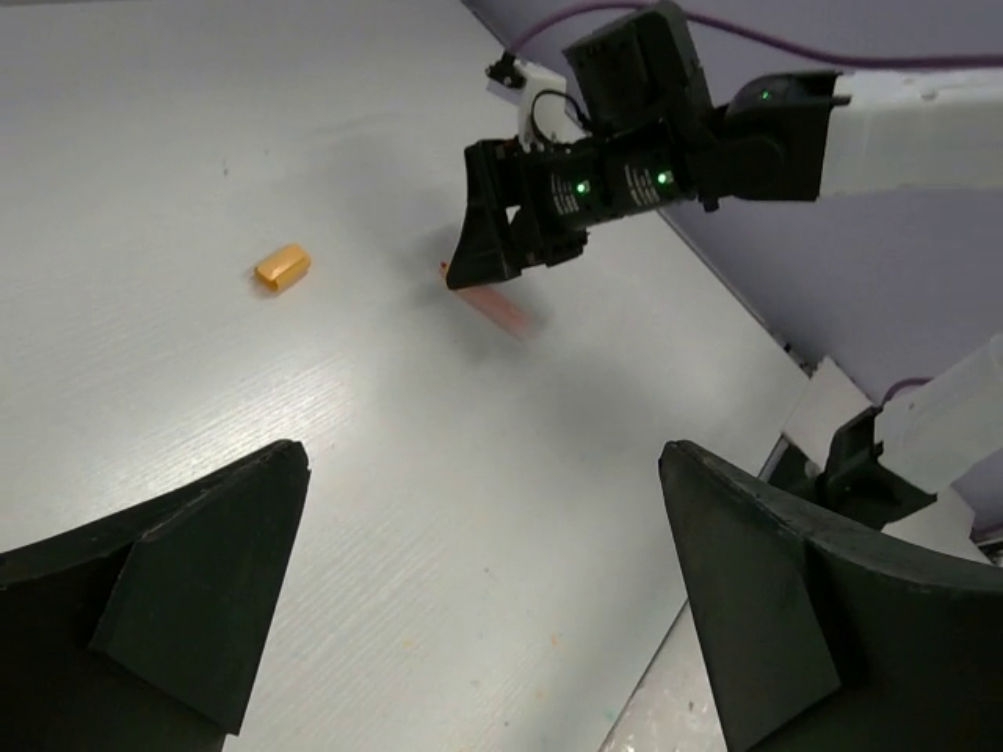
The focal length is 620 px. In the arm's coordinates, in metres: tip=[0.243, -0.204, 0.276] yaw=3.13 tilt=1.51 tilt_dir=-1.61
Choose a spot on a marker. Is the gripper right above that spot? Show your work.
Marker: at (494, 304)
Where the gripper would land: (287, 655)
Offset right in the picture ≈ 0.121 m
Offset up in the picture ≈ 0.304 m
Picture right, in the arm's axes = (cos(yaw), sin(yaw)) = (cos(3.13), sin(3.13)) = (-1.000, 0.012)
Picture up, in the arm's axes = (-sin(yaw), cos(yaw)) = (-0.012, -1.000)
Move = offset right × picture right + offset up × picture up = 0.121 × (-1.000, 0.012) + 0.304 × (-0.012, -1.000) = (-0.125, -0.303) m
New position = tip + move = (0.243, -0.204) + (-0.125, -0.303) = (0.118, -0.507) m
Length of the move = √((-0.125)² + (-0.303)²) = 0.328 m
Lined up (within 0.02 m)? 0.328 ≥ 0.02, so no
